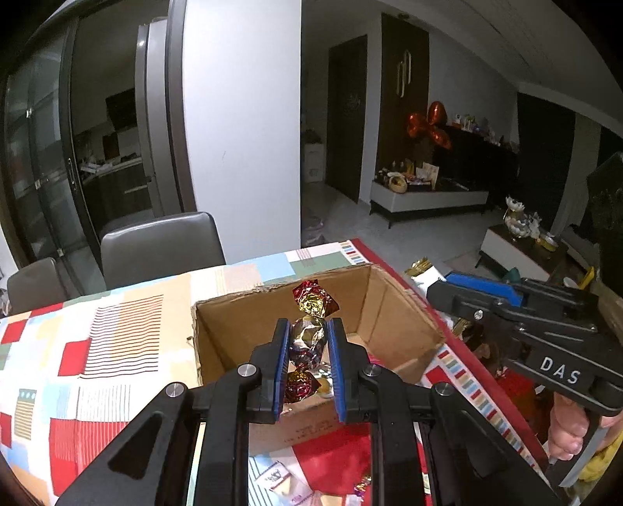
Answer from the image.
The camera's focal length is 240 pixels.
nearer the camera? the surface at x=315, y=462 or the surface at x=472, y=270
Answer: The surface at x=315, y=462.
Along the viewing direction, how far away is the surface at x=488, y=208? (Unit: centimetres)
Answer: Approximately 289 cm.
Depth estimate for the surface at x=287, y=106, please. (Unit: centimetres)
Answer: The depth is 104 cm.
